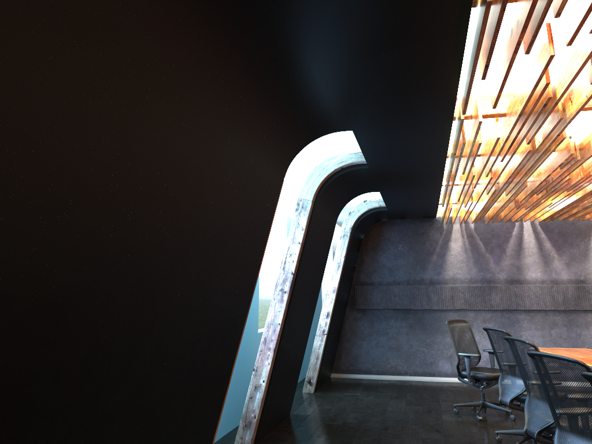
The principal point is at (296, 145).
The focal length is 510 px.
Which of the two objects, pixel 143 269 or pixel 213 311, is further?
pixel 213 311

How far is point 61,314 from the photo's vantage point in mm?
2121

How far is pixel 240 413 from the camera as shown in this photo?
6.48m

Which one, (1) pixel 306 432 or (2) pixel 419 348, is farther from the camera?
(2) pixel 419 348

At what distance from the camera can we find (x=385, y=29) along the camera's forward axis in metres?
2.87

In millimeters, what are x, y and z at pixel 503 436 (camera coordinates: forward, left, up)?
(5884, -2412, -3375)

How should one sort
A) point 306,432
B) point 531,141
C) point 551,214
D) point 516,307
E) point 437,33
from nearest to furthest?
1. point 437,33
2. point 531,141
3. point 306,432
4. point 551,214
5. point 516,307

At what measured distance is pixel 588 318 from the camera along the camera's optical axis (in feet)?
30.3

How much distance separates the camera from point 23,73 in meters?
1.71

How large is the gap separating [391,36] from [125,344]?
222 cm

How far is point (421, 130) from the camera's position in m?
4.63

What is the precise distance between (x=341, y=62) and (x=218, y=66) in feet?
2.76

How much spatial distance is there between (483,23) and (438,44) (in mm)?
486

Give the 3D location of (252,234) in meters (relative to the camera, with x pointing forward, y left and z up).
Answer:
(4.15, 0.35, -0.72)

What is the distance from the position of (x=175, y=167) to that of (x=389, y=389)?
753 centimetres

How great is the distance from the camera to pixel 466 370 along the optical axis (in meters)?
6.88

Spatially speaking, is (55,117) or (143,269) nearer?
(55,117)

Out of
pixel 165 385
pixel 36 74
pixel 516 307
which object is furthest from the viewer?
pixel 516 307

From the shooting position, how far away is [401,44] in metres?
3.04

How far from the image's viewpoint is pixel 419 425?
21.0 ft

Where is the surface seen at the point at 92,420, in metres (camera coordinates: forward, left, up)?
(2.48, 1.00, -1.34)

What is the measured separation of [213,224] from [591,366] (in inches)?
191

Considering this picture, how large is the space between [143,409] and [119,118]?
180 cm
